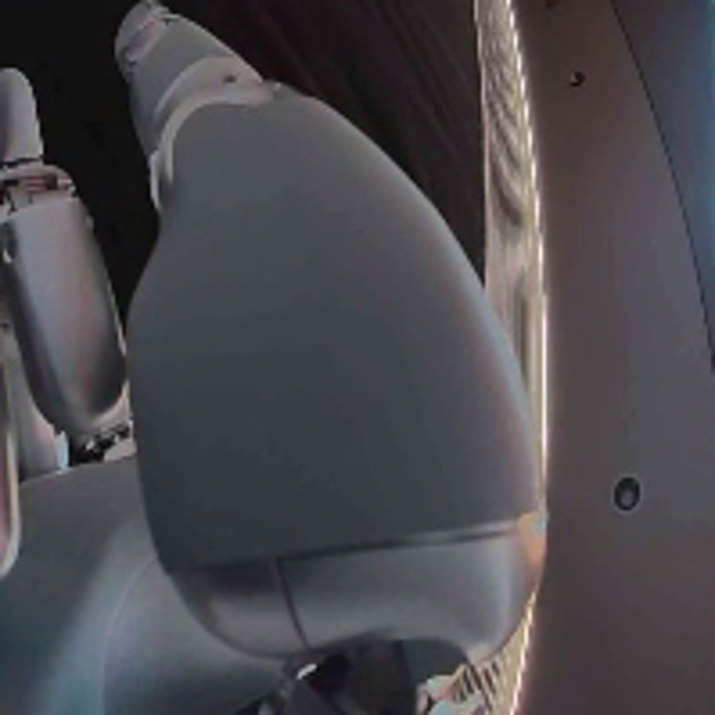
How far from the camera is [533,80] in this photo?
6.598ft

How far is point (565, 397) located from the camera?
1461mm

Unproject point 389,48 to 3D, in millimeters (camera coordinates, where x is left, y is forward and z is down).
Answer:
(-141, 1412, -740)

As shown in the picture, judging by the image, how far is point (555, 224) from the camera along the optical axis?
1.693 m

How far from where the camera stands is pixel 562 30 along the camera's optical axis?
1.993m

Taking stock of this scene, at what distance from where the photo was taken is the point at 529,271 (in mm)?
1689

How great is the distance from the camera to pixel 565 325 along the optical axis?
5.056 feet

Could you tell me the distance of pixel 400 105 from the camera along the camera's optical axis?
55.38 inches

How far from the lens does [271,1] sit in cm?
92.9

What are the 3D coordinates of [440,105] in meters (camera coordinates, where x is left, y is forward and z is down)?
(-0.331, 1.695, -0.688)

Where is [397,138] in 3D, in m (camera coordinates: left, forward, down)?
(-0.130, 1.356, -0.482)

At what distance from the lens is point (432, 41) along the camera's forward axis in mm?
1767
